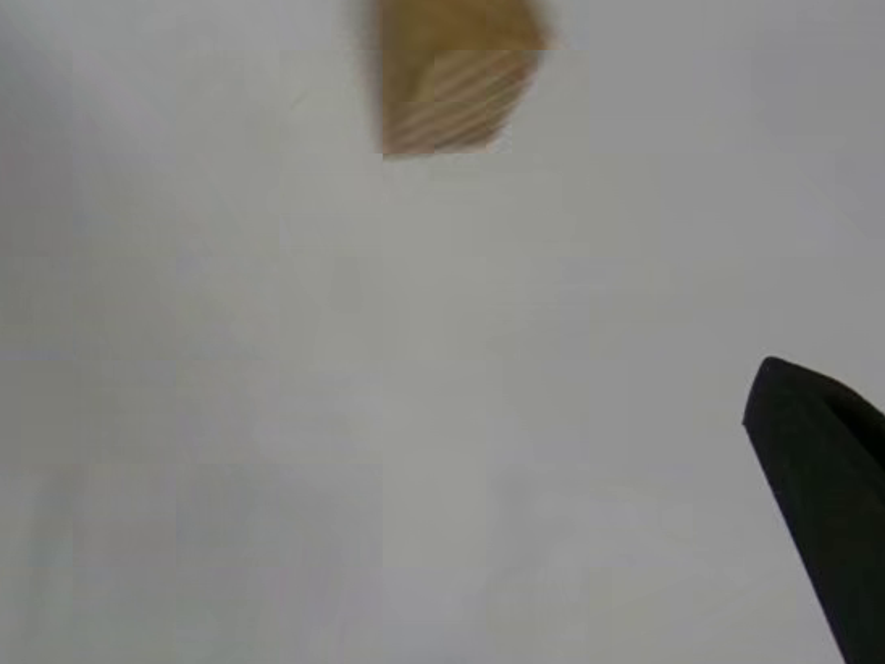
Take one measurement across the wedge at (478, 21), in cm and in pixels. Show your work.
Real size ≈ 3.6 cm
Edge pixels: (368, 32), (545, 16)
Size in pixels = √((545 - 368)² + (32 - 16)²) = 178 px
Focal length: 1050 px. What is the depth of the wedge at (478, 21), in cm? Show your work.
Distance from the camera = focal length · real size / size in pixels = 1050 · 3.6 / 178 = 21.2 cm
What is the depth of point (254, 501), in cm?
24.9
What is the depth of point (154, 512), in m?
0.242
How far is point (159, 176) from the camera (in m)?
0.211
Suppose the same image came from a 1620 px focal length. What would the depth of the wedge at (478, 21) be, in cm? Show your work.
Distance from the camera = focal length · real size / size in pixels = 1620 · 3.6 / 178 = 32.8 cm
